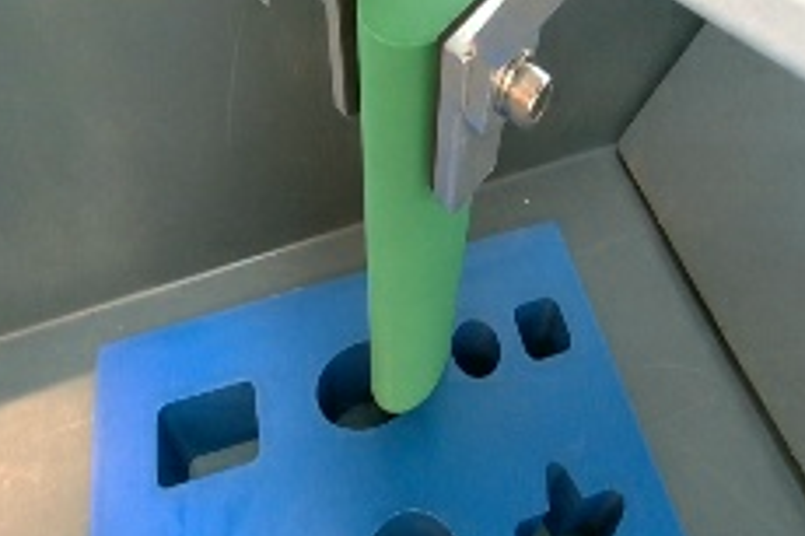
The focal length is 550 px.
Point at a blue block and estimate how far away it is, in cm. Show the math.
Location: (533, 429)
Edges: (96, 458), (649, 458)
Size in pixels = 649 - 96 = 553 px
Real size ≈ 23.6 cm
Depth = focal length * real size / size in pixels = 550 * 23.6 / 553 = 23.5 cm
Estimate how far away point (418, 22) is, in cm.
11.8
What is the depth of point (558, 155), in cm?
37.3
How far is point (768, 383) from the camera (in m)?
0.287
